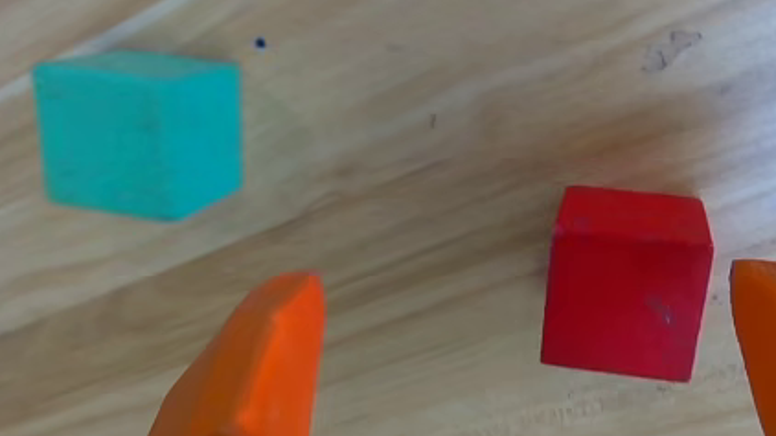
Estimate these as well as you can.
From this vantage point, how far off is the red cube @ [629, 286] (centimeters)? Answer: The red cube @ [629, 286] sits about 18.3 centimeters away.
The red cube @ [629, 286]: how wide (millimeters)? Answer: 40 millimeters wide.
